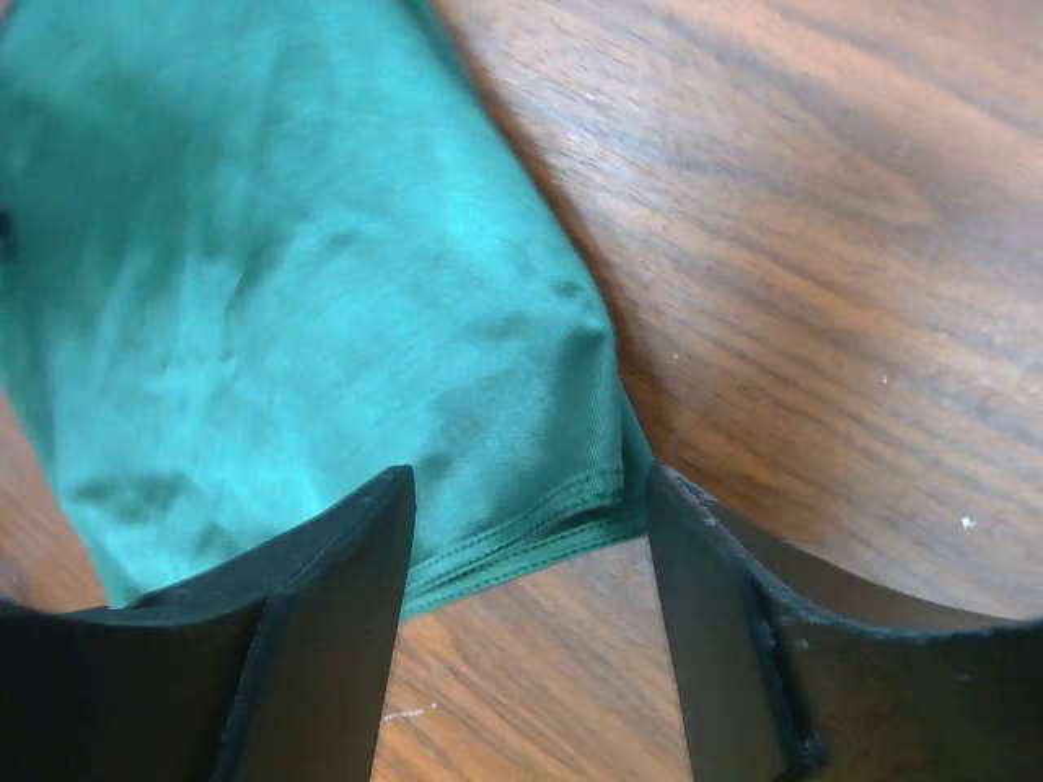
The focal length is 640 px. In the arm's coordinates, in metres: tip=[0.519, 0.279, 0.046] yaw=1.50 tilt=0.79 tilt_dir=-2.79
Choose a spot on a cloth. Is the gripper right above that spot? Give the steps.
Cloth: pixel (290, 281)
Going straight down, the gripper lands at: (556, 458)
Offset right in the picture ≈ -0.088 m
Offset up in the picture ≈ 0.046 m
Picture right, in the arm's axes = (cos(yaw), sin(yaw)) = (cos(1.50), sin(1.50)) = (0.071, 0.997)
Picture up, in the arm's axes = (-sin(yaw), cos(yaw)) = (-0.997, 0.071)
Move = offset right × picture right + offset up × picture up = -0.088 × (0.071, 0.997) + 0.046 × (-0.997, 0.071) = (-0.052, -0.084) m
Goal = tip + move = (0.519, 0.279) + (-0.052, -0.084) = (0.467, 0.195) m
Length of the move = √((-0.052)² + (-0.084)²) = 0.099 m
Lined up (within 0.02 m)? 0.099 ≥ 0.02, so no
